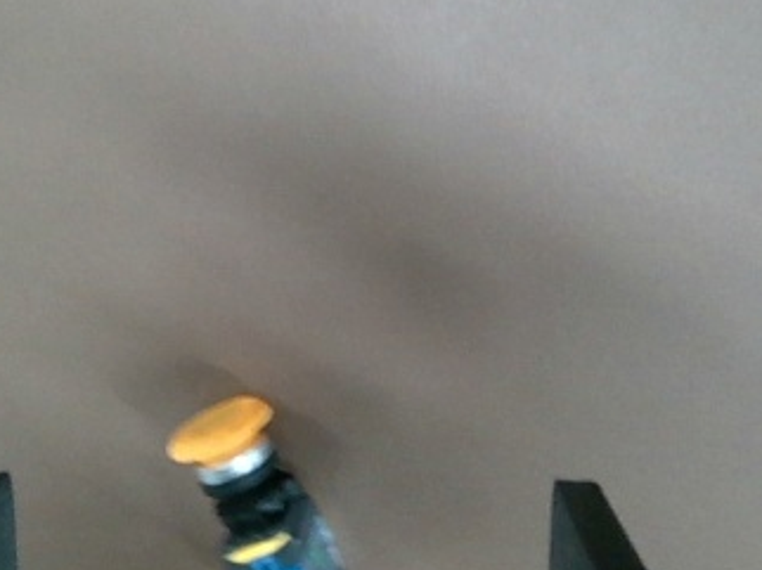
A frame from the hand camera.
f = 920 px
Query: Along the gripper's forward direction, how far do the fingertips have left to the button at (254, 507)? No need to be exact.
Result: ~0.15m
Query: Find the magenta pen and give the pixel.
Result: no magenta pen visible
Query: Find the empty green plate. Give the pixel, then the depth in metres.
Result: no empty green plate visible
